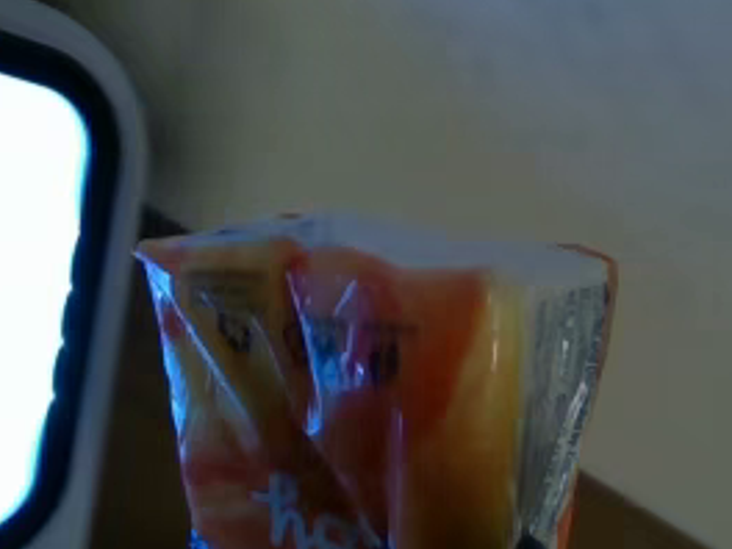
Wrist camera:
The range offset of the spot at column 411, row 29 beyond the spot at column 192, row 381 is 83 millimetres.
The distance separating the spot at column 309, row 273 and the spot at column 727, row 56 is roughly 130 millimetres.
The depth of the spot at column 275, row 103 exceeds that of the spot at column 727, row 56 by 37 millimetres.
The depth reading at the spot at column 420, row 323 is 80 millimetres.
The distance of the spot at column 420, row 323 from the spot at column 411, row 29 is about 125 millimetres.
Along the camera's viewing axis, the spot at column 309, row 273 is 92 millimetres out.
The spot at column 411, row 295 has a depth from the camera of 81 millimetres.
